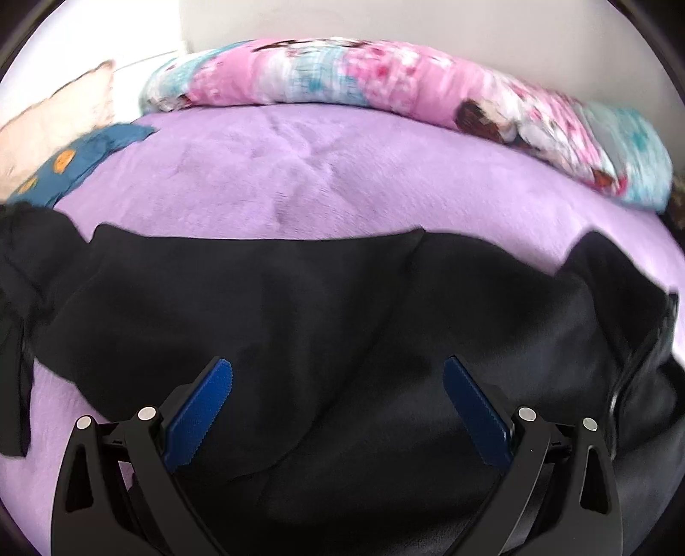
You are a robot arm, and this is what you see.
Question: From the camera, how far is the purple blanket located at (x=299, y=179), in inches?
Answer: About 12.7 inches.

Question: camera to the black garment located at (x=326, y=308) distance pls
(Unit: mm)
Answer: 172 millimeters from the camera.

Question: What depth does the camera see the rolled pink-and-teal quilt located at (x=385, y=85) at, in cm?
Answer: Around 46.9 centimeters.

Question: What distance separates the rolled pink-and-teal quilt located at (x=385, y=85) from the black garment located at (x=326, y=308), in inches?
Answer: Best guess: 22.5 inches.

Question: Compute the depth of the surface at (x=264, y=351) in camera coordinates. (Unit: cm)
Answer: Looks like 15.0 centimeters.

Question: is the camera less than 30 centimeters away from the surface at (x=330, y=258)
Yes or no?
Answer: Yes

